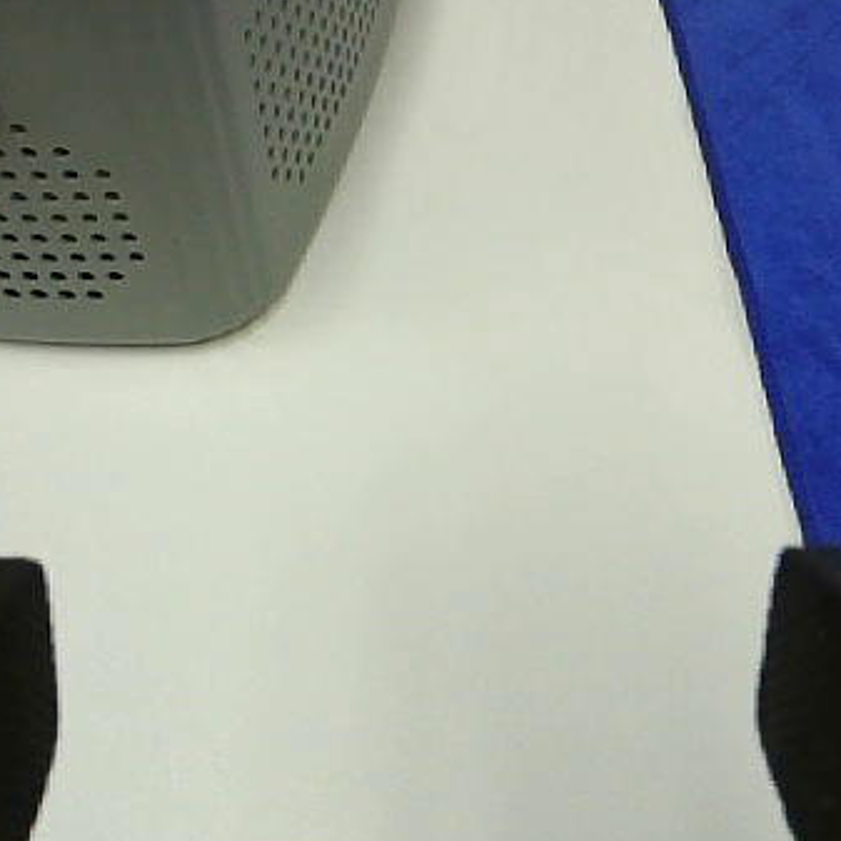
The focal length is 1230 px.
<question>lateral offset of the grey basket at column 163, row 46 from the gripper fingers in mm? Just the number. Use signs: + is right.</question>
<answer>-66</answer>
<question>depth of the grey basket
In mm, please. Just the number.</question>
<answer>359</answer>
